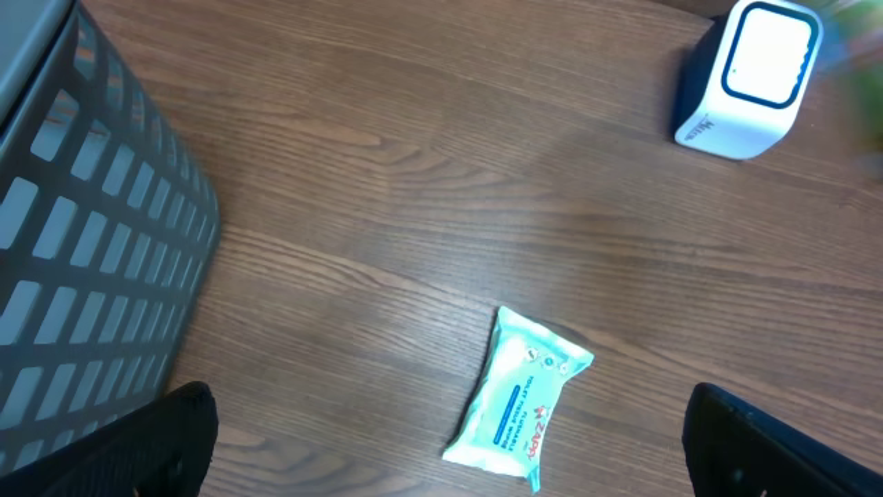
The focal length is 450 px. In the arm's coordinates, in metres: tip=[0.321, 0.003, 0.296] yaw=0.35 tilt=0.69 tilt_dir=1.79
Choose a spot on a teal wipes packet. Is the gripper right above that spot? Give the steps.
Teal wipes packet: pixel (534, 359)
Spot straight below the gripper: (402, 368)
Offset right in the picture: about 0.110 m
Offset up in the picture: about 0.009 m
Picture right, in the arm's axes = (cos(yaw), sin(yaw)) = (cos(0.35), sin(0.35)) = (0.939, 0.343)
Picture up, in the arm's axes = (-sin(yaw), cos(yaw)) = (-0.343, 0.939)
Move = offset right * picture right + offset up * picture up = 0.110 * (0.939, 0.343) + 0.009 * (-0.343, 0.939) = (0.100, 0.046) m
Target = tip + move = (0.321, 0.003) + (0.100, 0.046) = (0.421, 0.049) m
Distance to move = sqrt(0.100^2 + 0.046^2) = 0.110 m
Lined up (within 0.02 m)? 0.110 >= 0.02, so no
